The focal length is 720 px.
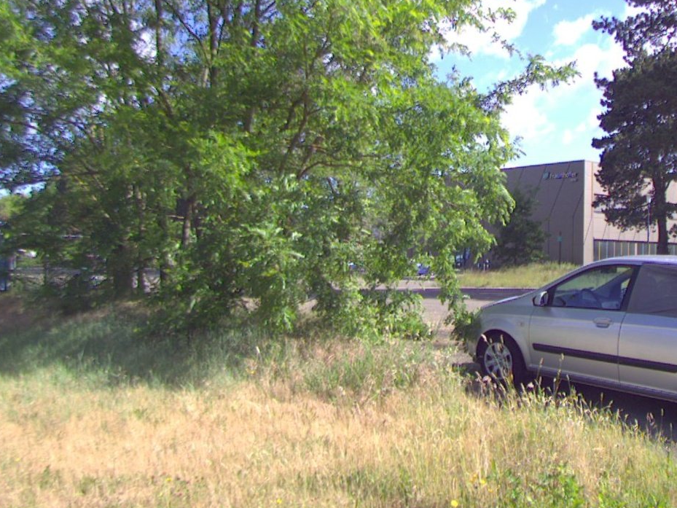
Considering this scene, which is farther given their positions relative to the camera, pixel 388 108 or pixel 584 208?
pixel 584 208

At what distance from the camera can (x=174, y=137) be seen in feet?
27.4

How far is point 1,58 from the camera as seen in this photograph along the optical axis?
7.73 m

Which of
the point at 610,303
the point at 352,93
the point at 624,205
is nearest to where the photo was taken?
the point at 610,303

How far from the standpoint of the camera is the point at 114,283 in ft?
38.7

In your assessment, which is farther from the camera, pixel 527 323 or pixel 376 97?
pixel 376 97

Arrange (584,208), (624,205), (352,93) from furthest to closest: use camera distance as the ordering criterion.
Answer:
(584,208) > (624,205) > (352,93)

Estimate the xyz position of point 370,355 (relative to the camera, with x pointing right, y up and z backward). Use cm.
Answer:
(35, -102, -757)

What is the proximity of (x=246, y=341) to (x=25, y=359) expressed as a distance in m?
2.28

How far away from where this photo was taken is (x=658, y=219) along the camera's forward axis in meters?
47.2

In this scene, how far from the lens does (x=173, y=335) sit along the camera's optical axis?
873cm

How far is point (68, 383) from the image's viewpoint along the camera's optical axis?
711 cm

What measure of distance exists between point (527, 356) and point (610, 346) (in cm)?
103

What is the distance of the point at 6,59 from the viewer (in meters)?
7.80

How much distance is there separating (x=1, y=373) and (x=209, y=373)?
2086 mm

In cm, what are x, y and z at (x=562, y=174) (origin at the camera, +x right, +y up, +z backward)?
(2068, 705, -6489)

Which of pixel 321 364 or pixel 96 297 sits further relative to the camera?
pixel 96 297

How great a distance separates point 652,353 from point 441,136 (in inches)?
115

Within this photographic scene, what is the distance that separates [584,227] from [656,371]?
5999 centimetres

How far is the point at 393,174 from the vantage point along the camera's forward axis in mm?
8898

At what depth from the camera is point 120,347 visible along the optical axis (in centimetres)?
843

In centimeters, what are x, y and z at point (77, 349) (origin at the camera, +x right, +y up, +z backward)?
(-289, -103, -845)

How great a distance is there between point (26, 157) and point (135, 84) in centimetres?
445
